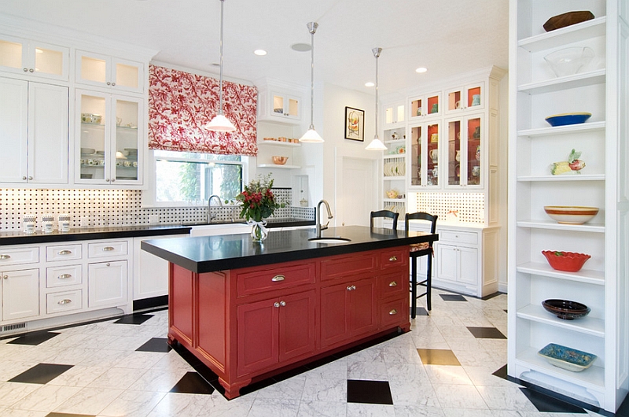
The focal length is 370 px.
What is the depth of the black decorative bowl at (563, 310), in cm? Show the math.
Endpoints: (541, 304), (589, 311)
Actual size ≈ 32.0 cm
Apparent size = √((589 − 541)² + (311 − 304)²) = 49 px
Depth = focal length × actual size / apparent size = 370 × 32.0 / 49 = 241.6 cm
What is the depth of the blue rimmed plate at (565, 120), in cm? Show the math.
Endpoints: (546, 121), (591, 116)
Actual size ≈ 29.8 cm
Apparent size = √((591 − 546)² + (121 − 116)²) = 45 px
Depth = focal length × actual size / apparent size = 370 × 29.8 / 45 = 245.0 cm
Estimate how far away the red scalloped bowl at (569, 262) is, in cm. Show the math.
Endpoints: (541, 252), (590, 258)
Actual size ≈ 32.3 cm
Apparent size = √((590 − 541)² + (258 − 252)²) = 49 px
Depth = focal length × actual size / apparent size = 370 × 32.3 / 49 = 243.9 cm
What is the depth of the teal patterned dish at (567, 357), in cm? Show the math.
Endpoints: (539, 350), (592, 365)
Actual size ≈ 36.6 cm
Apparent size = √((592 − 539)² + (365 − 350)²) = 55 px
Depth = focal length × actual size / apparent size = 370 × 36.6 / 55 = 246.2 cm
